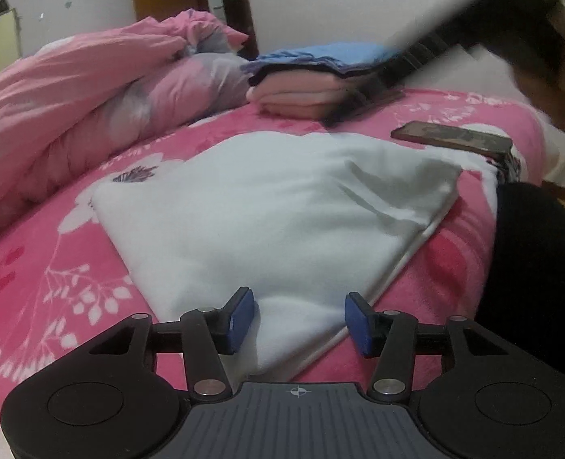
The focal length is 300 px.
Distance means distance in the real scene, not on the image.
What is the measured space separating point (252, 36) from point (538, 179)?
2.159 m

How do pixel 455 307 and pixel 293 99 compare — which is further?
pixel 293 99

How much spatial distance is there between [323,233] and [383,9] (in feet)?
5.103

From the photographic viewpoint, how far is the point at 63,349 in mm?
166

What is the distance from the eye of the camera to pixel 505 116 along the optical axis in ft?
1.324

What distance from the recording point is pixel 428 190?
8.10 inches

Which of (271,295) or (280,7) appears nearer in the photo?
(271,295)

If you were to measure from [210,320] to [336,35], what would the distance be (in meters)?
1.812

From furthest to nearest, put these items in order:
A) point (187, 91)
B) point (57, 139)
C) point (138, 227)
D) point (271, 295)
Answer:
point (187, 91) → point (57, 139) → point (138, 227) → point (271, 295)

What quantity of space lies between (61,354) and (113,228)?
11.2cm

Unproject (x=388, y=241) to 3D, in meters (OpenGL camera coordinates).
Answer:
(0.066, -0.007, -0.182)

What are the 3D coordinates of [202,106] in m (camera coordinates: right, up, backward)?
(-0.229, 0.344, -0.787)

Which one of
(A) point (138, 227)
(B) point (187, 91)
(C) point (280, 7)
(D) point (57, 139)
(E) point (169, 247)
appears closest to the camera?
(E) point (169, 247)

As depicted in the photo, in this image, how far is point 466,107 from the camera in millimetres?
458

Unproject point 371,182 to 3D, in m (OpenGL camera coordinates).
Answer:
(0.062, 0.033, -0.204)

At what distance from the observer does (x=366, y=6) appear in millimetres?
1221

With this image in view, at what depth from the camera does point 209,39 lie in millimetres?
887

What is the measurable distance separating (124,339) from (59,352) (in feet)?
0.495

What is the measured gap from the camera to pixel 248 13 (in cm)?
182.4

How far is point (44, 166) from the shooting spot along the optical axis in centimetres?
51.0

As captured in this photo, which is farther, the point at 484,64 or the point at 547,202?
the point at 484,64

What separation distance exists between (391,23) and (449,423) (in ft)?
5.407

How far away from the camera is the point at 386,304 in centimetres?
16.6
